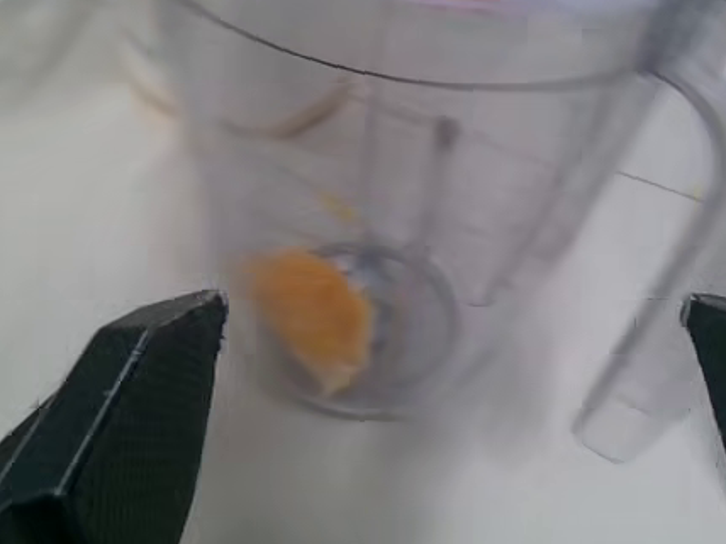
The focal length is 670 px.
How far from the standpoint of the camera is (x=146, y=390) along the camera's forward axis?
7.1 centimetres

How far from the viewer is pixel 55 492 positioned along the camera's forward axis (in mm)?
56

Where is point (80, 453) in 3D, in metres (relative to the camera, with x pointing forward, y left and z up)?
(0.059, 0.025, -0.016)

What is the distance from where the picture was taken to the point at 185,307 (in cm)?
8.7

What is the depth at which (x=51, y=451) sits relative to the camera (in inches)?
2.32

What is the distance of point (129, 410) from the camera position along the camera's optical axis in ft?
0.22

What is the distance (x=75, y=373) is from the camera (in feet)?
0.22

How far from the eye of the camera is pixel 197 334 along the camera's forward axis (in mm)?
88

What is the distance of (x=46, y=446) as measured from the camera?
0.195 feet

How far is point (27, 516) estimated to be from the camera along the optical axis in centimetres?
5.6
